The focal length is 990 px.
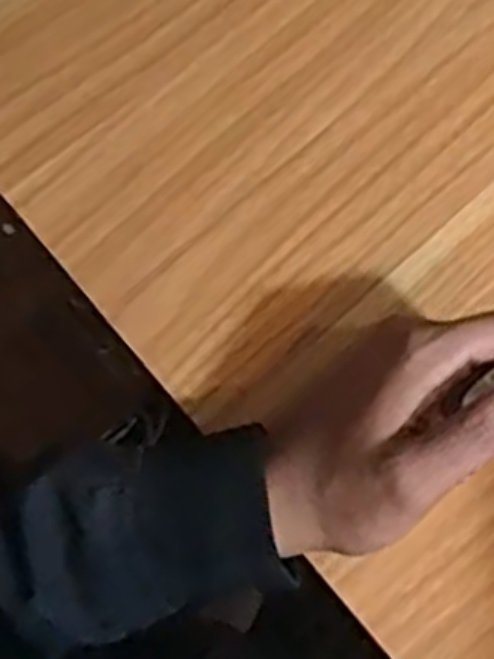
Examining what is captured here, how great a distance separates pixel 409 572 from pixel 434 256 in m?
0.15

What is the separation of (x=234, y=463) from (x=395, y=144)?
186mm

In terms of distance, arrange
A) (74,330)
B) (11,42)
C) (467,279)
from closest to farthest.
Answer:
1. (467,279)
2. (11,42)
3. (74,330)

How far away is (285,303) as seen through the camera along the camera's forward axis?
0.49 metres

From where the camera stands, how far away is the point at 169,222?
50.4 cm

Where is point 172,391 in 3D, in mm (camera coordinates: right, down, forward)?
(-34, 27, 484)

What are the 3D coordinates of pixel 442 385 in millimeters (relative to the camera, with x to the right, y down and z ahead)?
(78, 22, 397)

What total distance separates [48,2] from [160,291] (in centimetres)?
18.1

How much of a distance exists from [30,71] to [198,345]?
17.8cm

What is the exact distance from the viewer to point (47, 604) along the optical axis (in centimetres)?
40.6

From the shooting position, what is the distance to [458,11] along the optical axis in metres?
0.53

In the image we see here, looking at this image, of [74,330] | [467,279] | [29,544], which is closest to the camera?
[29,544]

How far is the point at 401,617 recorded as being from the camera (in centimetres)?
45.2

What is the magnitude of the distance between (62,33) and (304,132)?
14.6 cm

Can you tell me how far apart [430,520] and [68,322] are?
1.849ft

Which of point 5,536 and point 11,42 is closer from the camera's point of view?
point 5,536

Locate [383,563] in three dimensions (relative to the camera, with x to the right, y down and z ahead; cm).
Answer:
(6.1, 10.1, 45.6)

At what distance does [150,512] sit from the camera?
1.372 feet

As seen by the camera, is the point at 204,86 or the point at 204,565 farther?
the point at 204,86

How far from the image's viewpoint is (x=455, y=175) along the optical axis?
0.50 m

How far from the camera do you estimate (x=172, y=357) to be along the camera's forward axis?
48.9 cm

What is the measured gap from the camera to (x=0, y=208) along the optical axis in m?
0.84

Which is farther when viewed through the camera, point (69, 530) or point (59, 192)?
point (59, 192)
